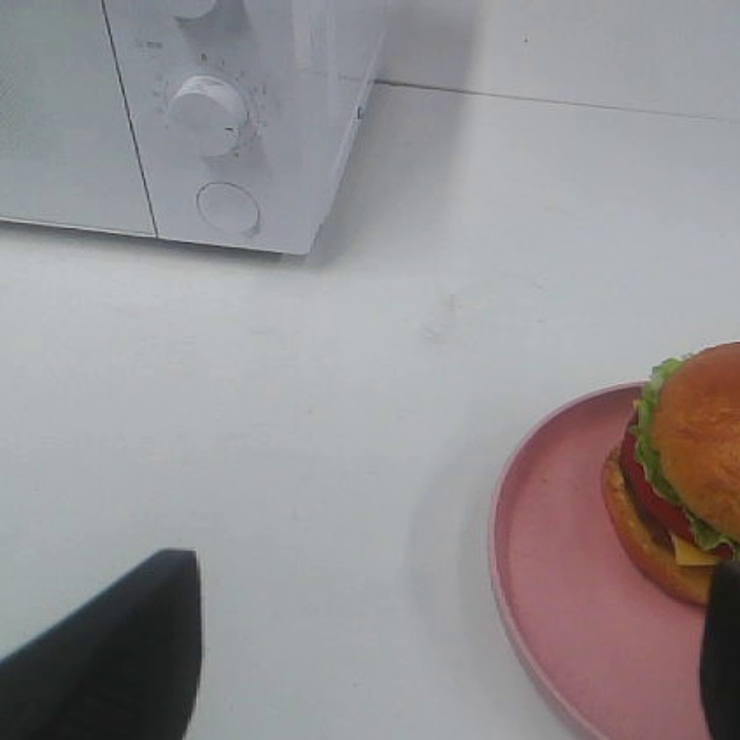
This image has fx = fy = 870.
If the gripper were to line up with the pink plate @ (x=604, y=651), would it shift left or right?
Should be right.
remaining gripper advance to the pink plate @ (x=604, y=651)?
It's 8 inches.
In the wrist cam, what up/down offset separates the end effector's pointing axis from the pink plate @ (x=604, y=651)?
Target offset 6 inches down.
